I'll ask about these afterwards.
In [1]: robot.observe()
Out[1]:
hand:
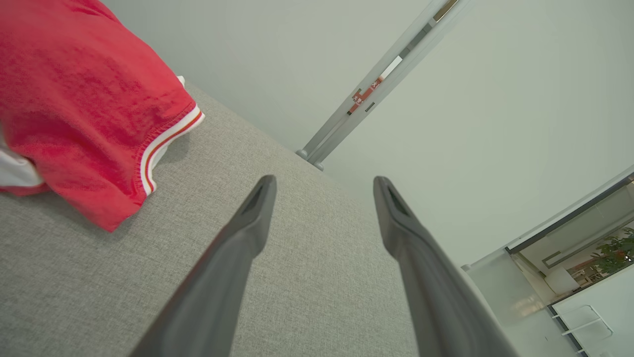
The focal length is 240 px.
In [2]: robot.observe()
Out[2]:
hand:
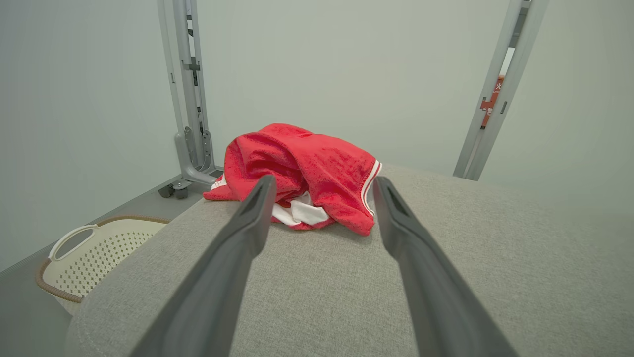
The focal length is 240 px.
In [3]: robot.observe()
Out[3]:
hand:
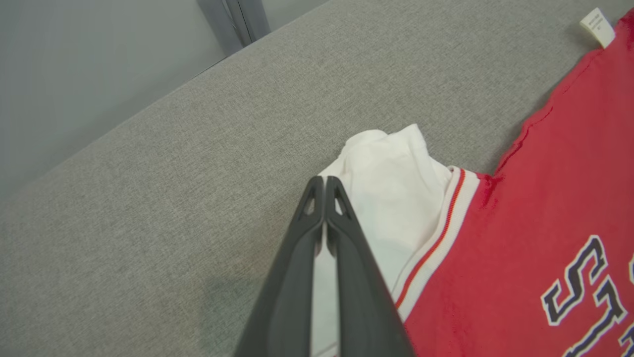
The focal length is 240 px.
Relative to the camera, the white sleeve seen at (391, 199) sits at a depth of 16.0 centimetres.
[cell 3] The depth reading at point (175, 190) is 17.8 centimetres.
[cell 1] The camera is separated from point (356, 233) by 39.7 centimetres.
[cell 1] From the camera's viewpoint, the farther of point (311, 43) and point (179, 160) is point (311, 43).
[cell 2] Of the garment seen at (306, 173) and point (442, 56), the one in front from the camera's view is the garment seen at (306, 173).
